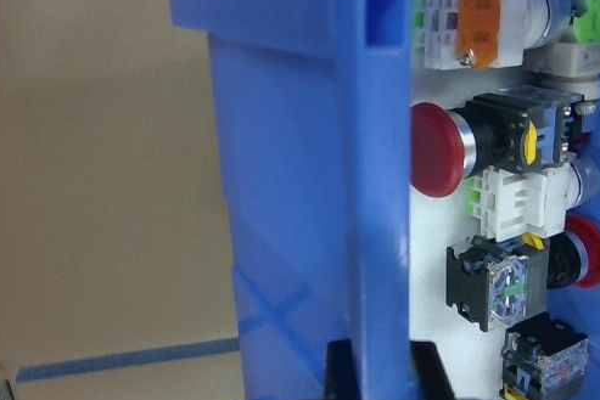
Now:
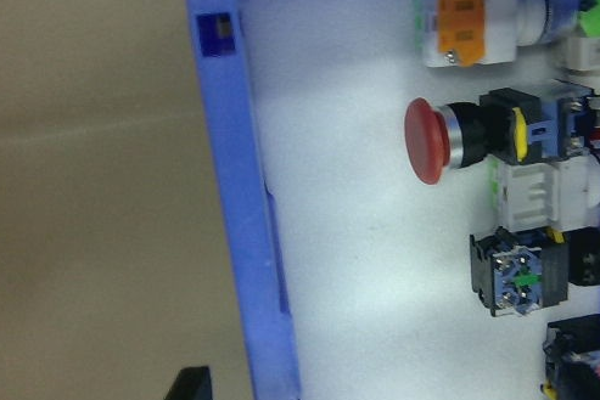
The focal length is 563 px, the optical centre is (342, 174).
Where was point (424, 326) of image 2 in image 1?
hidden
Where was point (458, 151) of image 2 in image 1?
moved
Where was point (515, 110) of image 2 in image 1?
moved
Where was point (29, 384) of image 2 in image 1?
[2, 204]
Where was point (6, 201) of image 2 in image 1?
out of view
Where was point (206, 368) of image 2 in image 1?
on the gripper
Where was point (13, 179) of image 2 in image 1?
out of view
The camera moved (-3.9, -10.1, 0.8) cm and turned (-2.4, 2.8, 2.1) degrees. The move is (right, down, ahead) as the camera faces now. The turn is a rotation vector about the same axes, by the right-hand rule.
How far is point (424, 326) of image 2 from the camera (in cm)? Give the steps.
Same point in image 1: hidden, so can't triangulate
Depth by eye ≈ 30.5 cm
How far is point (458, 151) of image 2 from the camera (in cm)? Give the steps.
Same point in image 1: it moved, so can't triangulate
Depth by eye ≈ 24.2 cm
